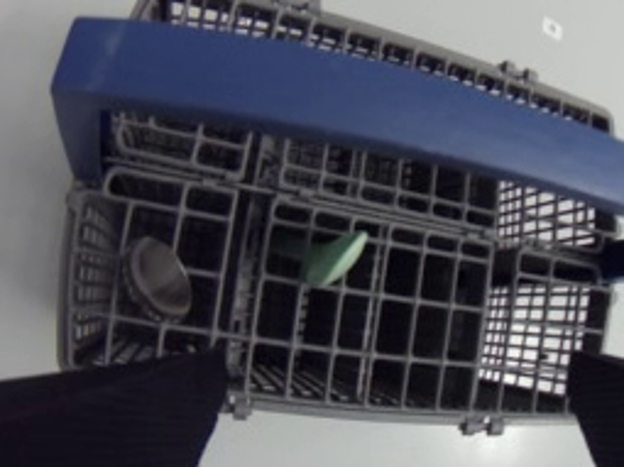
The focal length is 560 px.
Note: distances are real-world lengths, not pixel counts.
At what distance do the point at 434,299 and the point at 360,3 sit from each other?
22.2 centimetres

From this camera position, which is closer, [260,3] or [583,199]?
[583,199]

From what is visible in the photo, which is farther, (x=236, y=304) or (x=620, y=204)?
(x=236, y=304)

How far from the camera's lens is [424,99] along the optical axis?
0.101m

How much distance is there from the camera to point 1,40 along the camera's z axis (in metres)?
0.285

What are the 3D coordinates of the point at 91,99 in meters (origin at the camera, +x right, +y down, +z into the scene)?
(-0.043, -0.025, 0.099)

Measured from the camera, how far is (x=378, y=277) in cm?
19.8

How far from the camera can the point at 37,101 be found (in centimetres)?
28.8

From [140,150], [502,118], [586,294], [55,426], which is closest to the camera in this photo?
[55,426]

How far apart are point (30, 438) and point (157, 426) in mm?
32

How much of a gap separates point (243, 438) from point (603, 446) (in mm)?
244

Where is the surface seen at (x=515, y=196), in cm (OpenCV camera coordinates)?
(8.4, -1.5, 22.0)

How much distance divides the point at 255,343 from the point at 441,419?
7.5 cm

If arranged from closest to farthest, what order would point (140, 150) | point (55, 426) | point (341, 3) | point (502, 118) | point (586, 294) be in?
1. point (55, 426)
2. point (502, 118)
3. point (140, 150)
4. point (586, 294)
5. point (341, 3)

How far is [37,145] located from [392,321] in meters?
0.220

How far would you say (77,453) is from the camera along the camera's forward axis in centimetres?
6.3

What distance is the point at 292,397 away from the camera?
18.9cm

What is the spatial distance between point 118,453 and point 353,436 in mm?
259

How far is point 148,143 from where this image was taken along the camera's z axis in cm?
19.1

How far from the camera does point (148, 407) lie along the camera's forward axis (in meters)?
0.082

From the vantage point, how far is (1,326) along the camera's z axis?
0.271 metres

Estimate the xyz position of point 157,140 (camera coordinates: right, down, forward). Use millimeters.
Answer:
(-55, -32, 190)

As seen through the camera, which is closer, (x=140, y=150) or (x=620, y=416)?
(x=620, y=416)
